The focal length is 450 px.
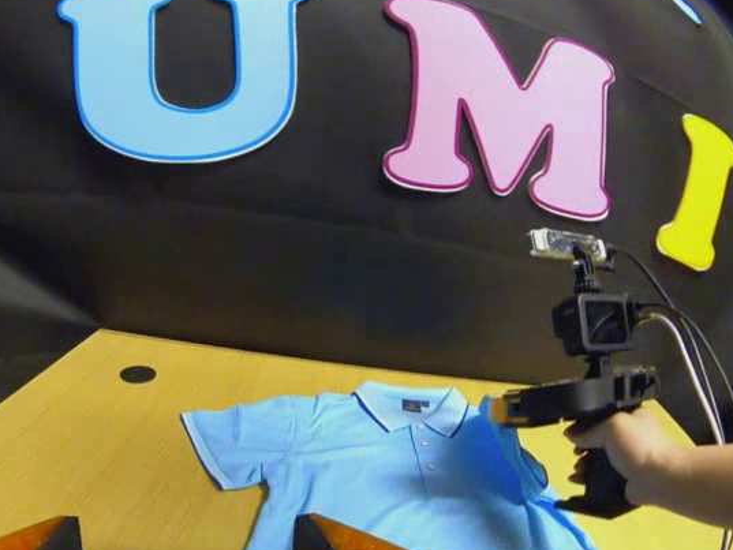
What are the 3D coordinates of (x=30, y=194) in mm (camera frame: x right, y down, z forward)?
(-453, -149, 481)

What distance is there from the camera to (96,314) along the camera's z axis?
2.006ft

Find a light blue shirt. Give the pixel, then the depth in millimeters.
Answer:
(396, 509), 375 millimeters

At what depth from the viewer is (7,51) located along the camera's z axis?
391 mm

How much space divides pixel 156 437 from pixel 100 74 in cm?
51.7

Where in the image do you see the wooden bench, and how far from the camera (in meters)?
(83,483), 0.307 meters

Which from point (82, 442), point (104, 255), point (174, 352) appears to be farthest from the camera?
point (174, 352)

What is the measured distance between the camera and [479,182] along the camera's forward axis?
1.808ft

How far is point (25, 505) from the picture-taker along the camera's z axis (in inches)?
9.82

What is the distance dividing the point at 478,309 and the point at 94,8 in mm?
701

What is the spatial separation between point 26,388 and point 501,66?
2.597 ft

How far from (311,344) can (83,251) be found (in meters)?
0.38

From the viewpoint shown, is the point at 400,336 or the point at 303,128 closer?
the point at 303,128

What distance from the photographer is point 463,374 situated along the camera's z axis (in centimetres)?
70.3

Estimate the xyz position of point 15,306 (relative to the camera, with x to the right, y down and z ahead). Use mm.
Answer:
(-540, 44, 531)

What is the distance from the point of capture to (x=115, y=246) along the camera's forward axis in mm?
547

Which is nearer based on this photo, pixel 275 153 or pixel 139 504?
pixel 139 504

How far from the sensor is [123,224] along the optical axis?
1.740 ft

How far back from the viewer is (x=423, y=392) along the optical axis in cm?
63.9
